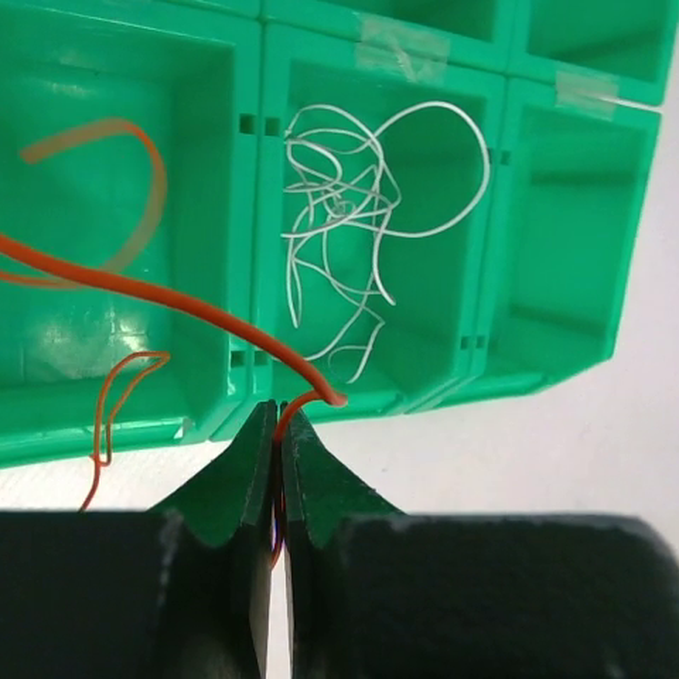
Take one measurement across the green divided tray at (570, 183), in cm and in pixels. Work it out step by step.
True size ≈ 17.4 cm
Opposite edges: (525, 393), (584, 109)
Apparent size = √((584 - 525)² + (393 - 109)²) = 290 px
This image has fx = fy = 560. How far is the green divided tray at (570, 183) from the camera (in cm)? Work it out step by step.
Distance from the camera = focal length · true size / apparent size = 560 · 17.4 / 290 = 33.6 cm
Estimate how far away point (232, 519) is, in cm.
7.2
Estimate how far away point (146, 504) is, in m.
0.305
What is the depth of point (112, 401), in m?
0.255
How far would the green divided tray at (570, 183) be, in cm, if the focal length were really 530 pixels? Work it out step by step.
Distance from the camera = focal length · true size / apparent size = 530 · 17.4 / 290 = 31.8 cm
